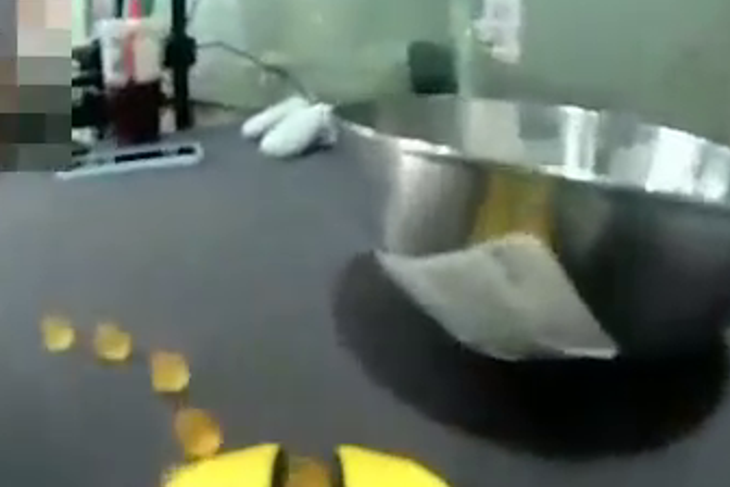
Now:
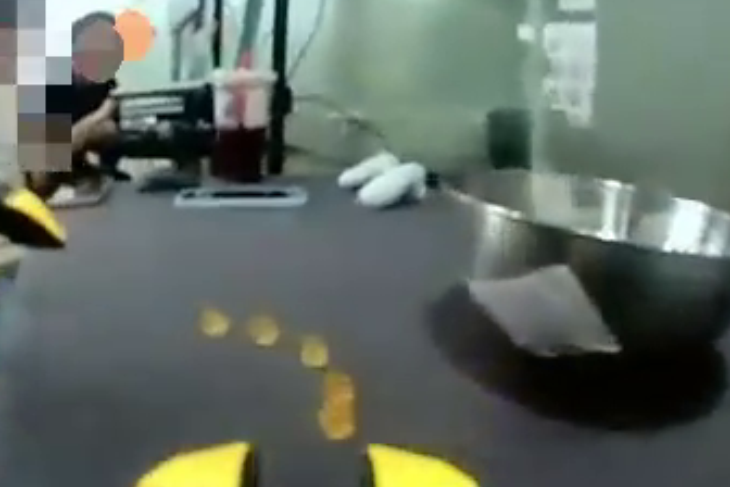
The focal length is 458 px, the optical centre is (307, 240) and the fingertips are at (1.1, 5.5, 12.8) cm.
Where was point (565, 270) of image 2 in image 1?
[528, 235]
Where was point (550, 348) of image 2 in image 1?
[511, 349]
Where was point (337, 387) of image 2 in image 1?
[194, 427]
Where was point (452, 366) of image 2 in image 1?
[364, 374]
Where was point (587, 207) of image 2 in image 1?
[539, 139]
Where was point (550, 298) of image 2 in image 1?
[508, 275]
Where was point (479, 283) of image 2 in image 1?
[394, 253]
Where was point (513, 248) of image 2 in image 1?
[441, 199]
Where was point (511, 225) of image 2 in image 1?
[436, 166]
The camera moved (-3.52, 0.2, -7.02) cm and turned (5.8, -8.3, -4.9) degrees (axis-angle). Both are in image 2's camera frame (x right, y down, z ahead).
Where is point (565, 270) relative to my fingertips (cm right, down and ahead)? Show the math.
In image 1: (528, 235)
Lens distortion: too large to triangulate
Depth ≈ 15.2 cm
Right of the camera ≈ 9.7 cm
Down from the camera ≈ 1.1 cm
From the fingertips = (right, down, depth) - fingertips = (9.7, 1.1, 15.2) - (1.1, 5.5, 12.8) = (8.6, -4.4, 2.4) cm
Between the fingers? no
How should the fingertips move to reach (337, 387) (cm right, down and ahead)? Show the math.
In image 1: (194, 427)
Lens distortion: too large to triangulate
Depth ≈ 20.4 cm
Right of the camera ≈ 1.4 cm
Down from the camera ≈ 6.8 cm
From the fingertips = (right, down, depth) - fingertips = (1.4, 6.8, 20.4) - (1.1, 5.5, 12.8) = (0.3, 1.3, 7.6) cm
Between the fingers? no
